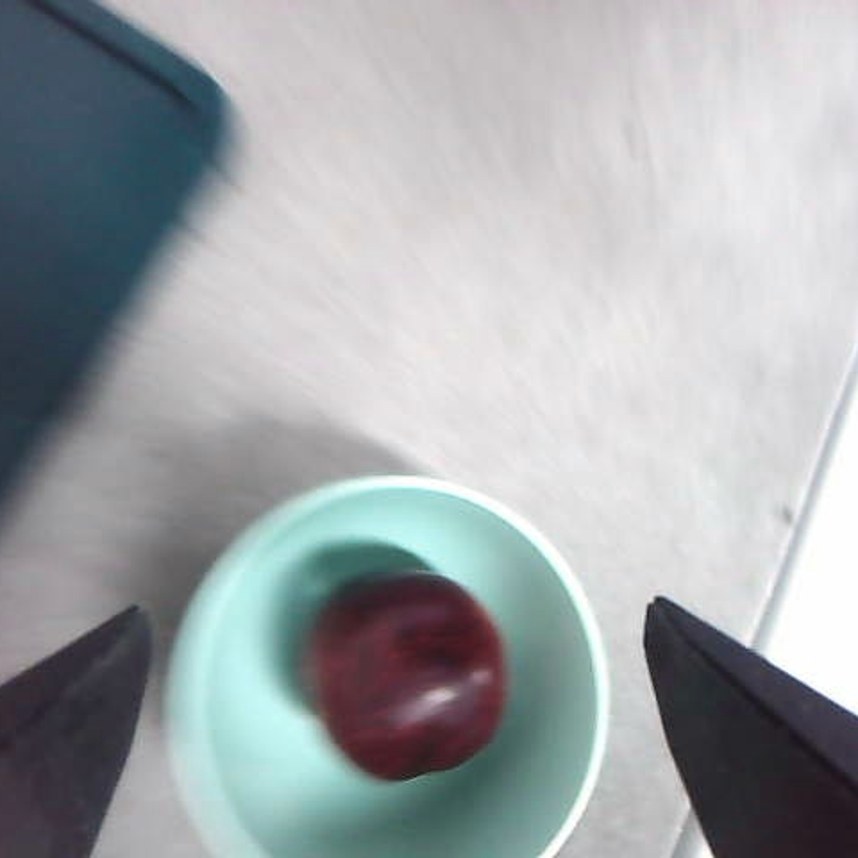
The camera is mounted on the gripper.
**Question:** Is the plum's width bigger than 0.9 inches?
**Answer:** Yes.

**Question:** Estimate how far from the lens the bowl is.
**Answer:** Approximately 9.6 inches.

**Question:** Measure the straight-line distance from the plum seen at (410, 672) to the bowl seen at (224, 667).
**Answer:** Approximately 2.3 inches.

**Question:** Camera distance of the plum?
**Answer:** Approximately 8.9 inches.

